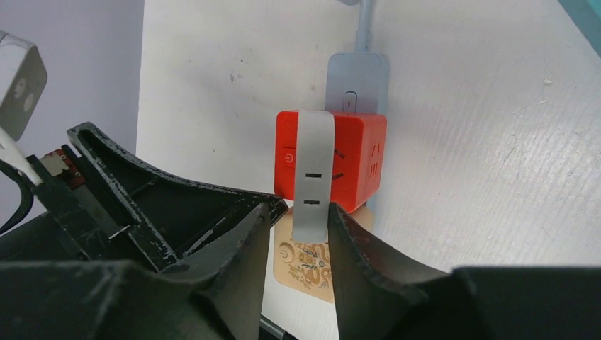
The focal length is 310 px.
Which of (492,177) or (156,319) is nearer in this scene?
(156,319)

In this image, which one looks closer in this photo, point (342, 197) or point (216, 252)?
point (216, 252)

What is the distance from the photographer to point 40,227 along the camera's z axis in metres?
0.134

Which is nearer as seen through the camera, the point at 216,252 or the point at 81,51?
the point at 216,252

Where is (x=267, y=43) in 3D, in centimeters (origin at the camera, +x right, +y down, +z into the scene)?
(-2.7, -12.3, 29.9)

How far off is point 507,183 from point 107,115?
0.491 meters

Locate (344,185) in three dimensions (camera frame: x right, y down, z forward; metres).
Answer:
(0.029, 0.010, 0.184)

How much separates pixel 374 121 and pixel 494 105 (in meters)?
0.092

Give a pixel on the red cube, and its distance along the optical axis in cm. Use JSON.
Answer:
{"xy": [358, 152], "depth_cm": 17.7}

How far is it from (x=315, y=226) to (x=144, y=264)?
3.11 inches

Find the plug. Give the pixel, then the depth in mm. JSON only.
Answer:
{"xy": [315, 177], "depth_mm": 138}

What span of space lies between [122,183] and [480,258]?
24.9 centimetres

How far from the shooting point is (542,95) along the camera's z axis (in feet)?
0.650

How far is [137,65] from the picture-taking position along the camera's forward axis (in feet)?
1.462

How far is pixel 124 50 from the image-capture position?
16.84 inches

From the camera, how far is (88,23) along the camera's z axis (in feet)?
1.282

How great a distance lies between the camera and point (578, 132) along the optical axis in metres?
0.192

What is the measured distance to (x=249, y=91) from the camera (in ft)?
1.042

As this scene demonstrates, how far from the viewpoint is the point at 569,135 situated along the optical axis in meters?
0.194
